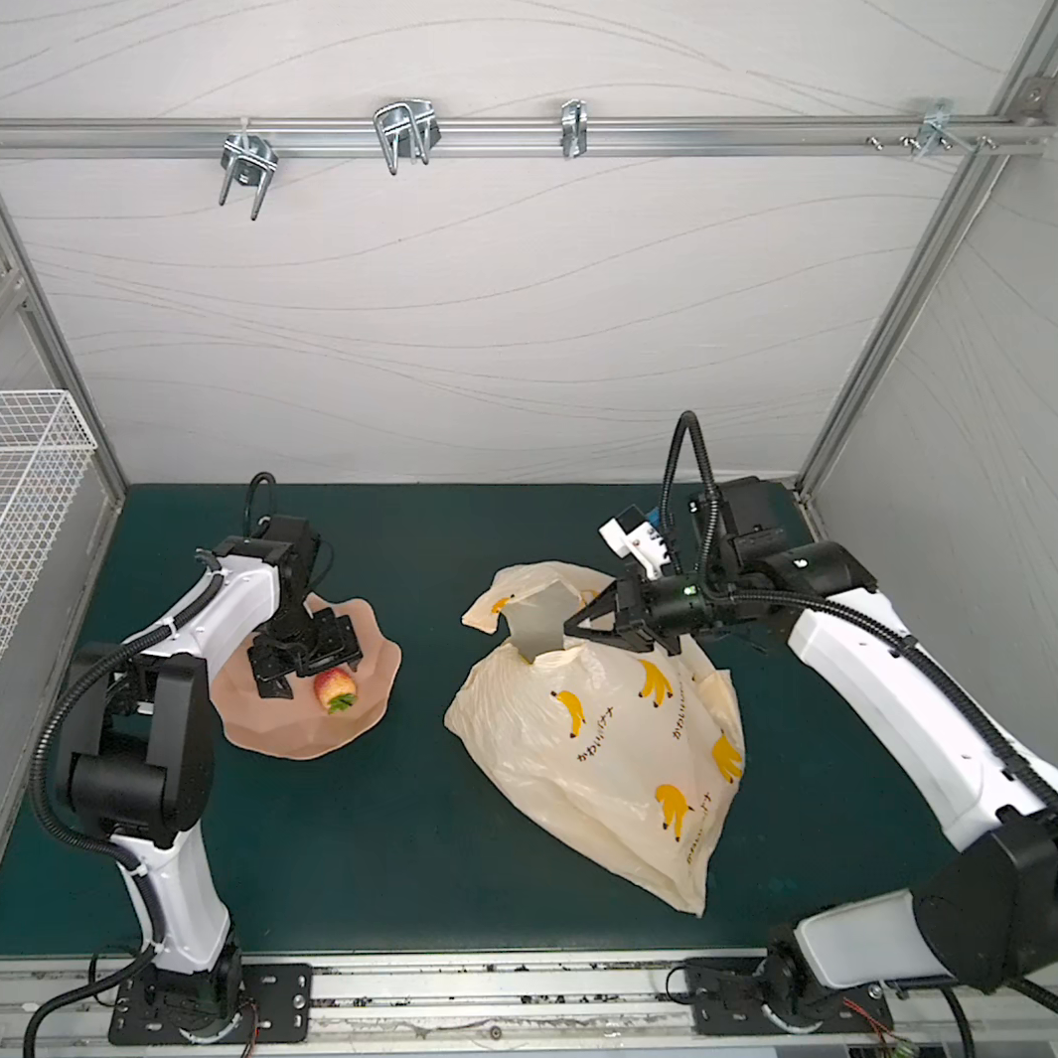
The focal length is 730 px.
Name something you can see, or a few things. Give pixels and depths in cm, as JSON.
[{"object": "cream plastic banana bag", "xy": [634, 760], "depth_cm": 78.7}]
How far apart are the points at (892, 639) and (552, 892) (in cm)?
48.0
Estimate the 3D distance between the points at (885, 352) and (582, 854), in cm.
83.6
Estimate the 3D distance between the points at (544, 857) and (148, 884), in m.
0.434
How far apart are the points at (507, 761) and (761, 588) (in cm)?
32.3
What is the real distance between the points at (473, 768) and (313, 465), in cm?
63.3
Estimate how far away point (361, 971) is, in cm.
78.4
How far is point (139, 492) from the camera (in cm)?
125.2
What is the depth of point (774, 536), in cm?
62.9
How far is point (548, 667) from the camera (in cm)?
72.4
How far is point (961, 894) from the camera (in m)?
0.450
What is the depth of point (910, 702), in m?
0.484
